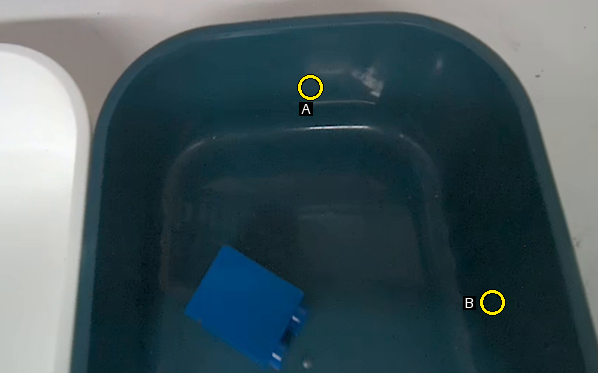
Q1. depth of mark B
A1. 8.1 in

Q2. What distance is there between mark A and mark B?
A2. 4.5 in

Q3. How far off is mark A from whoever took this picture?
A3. 9.0 in

